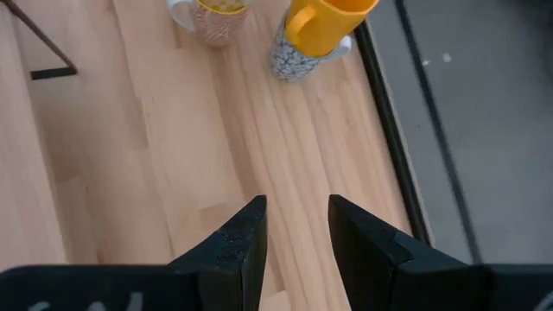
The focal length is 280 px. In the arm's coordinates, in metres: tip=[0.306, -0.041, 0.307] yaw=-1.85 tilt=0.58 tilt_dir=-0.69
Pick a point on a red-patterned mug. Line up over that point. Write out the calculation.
Red-patterned mug: pixel (216, 25)
Going straight down, the gripper lands at: (227, 206)
Offset right in the picture ≈ -0.029 m
Offset up in the picture ≈ 0.235 m
Picture right, in the arm's axes = (cos(yaw), sin(yaw)) = (cos(-1.85), sin(-1.85)) = (-0.276, -0.961)
Picture up, in the arm's axes = (-sin(yaw), cos(yaw)) = (0.961, -0.276)
Move = offset right · picture right + offset up · picture up = -0.029 · (-0.276, -0.961) + 0.235 · (0.961, -0.276) = (0.234, -0.037) m
Goal = tip + move = (0.306, -0.041) + (0.234, -0.037) = (0.540, -0.078) m
Distance to move = √(0.234² + (-0.037)²) = 0.237 m
Already lined up (within 0.02 m)? 0.237 ≥ 0.02, so no
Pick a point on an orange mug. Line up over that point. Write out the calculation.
Orange mug: pixel (321, 21)
Going straight down, the gripper lands at: (227, 206)
Offset right in the picture ≈ 0.080 m
Offset up in the picture ≈ 0.199 m
Picture right, in the arm's axes = (cos(yaw), sin(yaw)) = (cos(-1.85), sin(-1.85)) = (-0.276, -0.961)
Picture up, in the arm's axes = (-sin(yaw), cos(yaw)) = (0.961, -0.276)
Move = offset right · picture right + offset up · picture up = 0.080 · (-0.276, -0.961) + 0.199 · (0.961, -0.276) = (0.169, -0.132) m
Goal = tip + move = (0.306, -0.041) + (0.169, -0.132) = (0.475, -0.173) m
Distance to move = √(0.169² + (-0.132)²) = 0.214 m
Already lined up (within 0.02 m)? 0.214 ≥ 0.02, so no
